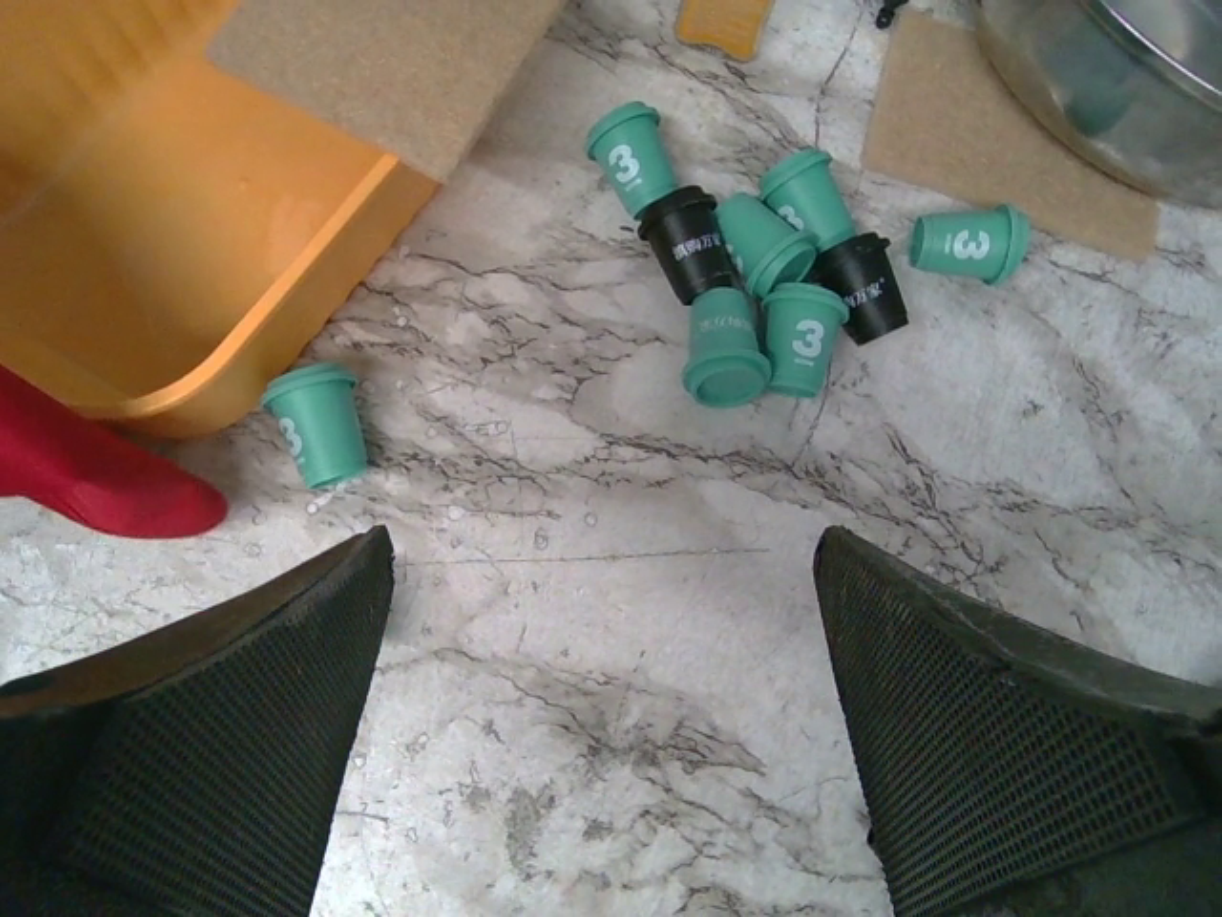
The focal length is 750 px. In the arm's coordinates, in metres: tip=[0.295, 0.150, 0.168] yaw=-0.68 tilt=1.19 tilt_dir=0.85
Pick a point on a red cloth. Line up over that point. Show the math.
Red cloth: at (62, 459)
Going straight down, the gripper lands at: (565, 627)
Error right in the image ≈ -0.148 m
Error up in the image ≈ 0.038 m
Image right, in the arm's axes = (cos(yaw), sin(yaw)) = (cos(-0.68), sin(-0.68)) = (0.778, -0.629)
Image up, in the arm's axes = (-sin(yaw), cos(yaw)) = (0.629, 0.778)
Move = error right * image right + error up * image up = -0.148 * (0.778, -0.629) + 0.038 * (0.629, 0.778) = (-0.091, 0.123) m
Target = tip + move = (0.295, 0.150) + (-0.091, 0.123) = (0.204, 0.273) m
Distance to move = sqrt((-0.091)^2 + 0.123^2) = 0.153 m
Lined up already (within 0.02 m)? 0.153 >= 0.02, so no
